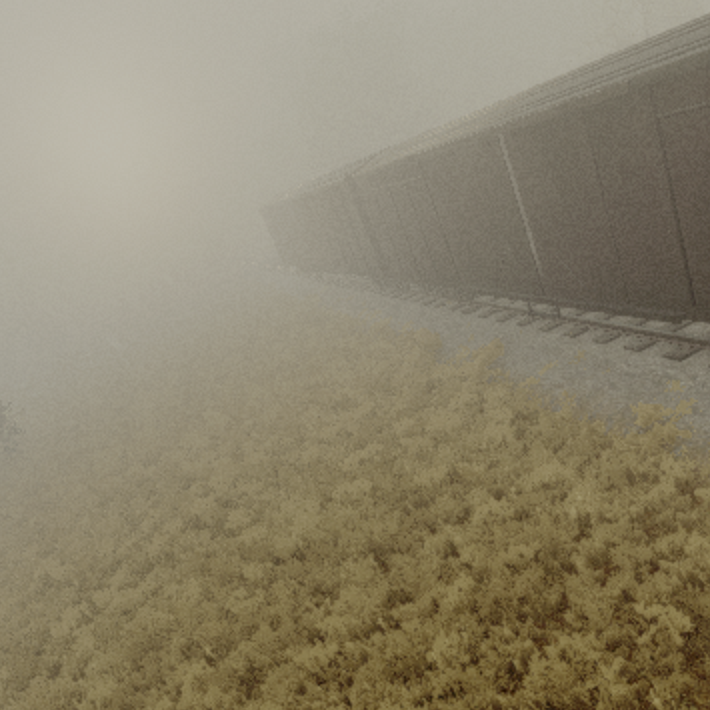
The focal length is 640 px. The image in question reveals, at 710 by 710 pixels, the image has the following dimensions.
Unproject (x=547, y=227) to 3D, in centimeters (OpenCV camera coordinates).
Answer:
(363, -234, 1308)

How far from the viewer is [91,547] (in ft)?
47.3

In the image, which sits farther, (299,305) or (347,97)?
(347,97)

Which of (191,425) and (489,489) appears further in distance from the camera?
(191,425)

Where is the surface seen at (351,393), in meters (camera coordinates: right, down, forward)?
(-0.15, 1.15, 18.02)

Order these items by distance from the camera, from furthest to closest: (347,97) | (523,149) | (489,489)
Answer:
(347,97) → (523,149) → (489,489)

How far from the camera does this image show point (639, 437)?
10579 mm

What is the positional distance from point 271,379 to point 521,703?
58.4ft

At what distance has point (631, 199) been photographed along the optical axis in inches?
423

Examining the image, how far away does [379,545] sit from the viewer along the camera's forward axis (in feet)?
36.0

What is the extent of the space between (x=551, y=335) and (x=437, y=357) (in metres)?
3.70

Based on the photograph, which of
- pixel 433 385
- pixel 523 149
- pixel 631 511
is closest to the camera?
pixel 631 511

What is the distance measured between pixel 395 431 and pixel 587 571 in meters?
6.93

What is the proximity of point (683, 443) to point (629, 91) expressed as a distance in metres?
5.08

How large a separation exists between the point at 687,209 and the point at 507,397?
5.52 meters

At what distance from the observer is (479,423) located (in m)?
13.6

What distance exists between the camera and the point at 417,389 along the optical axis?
16.7 meters

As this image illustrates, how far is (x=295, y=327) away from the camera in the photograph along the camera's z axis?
2940 cm

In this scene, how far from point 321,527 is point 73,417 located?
2548cm

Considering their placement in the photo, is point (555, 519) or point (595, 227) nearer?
point (555, 519)
